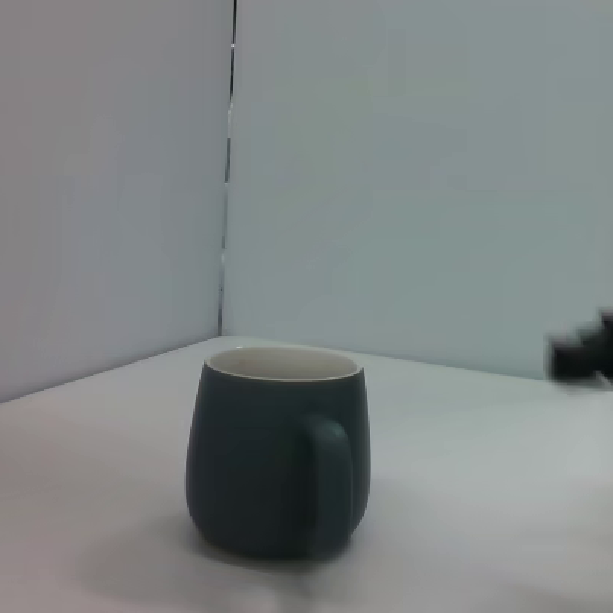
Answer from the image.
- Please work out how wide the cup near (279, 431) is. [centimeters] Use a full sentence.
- The cup near (279, 431) has a width of 9.2 cm.
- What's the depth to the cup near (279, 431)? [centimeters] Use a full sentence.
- The cup near (279, 431) appears at a camera distance of 44.2 cm.
